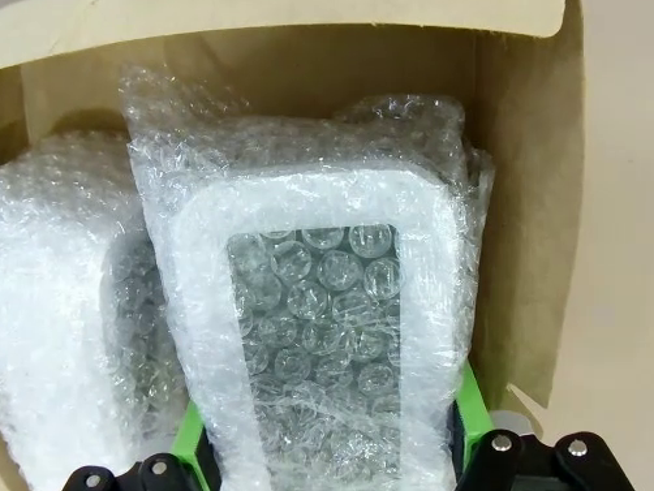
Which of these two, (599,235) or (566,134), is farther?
(599,235)

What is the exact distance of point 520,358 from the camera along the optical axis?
0.118 m

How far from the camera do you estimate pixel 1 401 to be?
121 millimetres

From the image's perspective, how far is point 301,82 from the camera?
160 mm

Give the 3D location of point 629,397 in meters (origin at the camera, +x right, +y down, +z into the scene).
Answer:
(0.169, 0.085, 0.217)

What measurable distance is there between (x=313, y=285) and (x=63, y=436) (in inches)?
4.02

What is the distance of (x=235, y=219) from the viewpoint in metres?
0.102

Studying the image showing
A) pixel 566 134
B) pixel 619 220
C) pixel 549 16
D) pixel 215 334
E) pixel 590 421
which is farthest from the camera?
pixel 590 421

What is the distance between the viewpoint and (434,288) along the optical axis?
10.7 cm

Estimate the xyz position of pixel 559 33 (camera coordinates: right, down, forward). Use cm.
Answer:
(4.6, -4.2, 8.0)

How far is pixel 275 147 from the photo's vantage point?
10.4 cm

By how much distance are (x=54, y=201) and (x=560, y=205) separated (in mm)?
125

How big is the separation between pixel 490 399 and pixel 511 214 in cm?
5.8

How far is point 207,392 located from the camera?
0.377 ft

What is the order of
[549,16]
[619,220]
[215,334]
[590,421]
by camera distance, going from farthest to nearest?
[590,421] → [619,220] → [215,334] → [549,16]

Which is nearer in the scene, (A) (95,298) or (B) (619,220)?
(A) (95,298)

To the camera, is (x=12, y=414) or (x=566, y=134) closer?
(x=566, y=134)

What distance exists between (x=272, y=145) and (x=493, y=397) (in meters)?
0.097

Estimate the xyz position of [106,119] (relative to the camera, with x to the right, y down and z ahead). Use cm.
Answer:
(-8.6, -5.0, 16.7)

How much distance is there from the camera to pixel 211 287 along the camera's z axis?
10.6 centimetres

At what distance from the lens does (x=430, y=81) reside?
0.157m

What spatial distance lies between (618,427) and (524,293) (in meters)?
0.191

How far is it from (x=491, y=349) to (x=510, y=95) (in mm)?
74
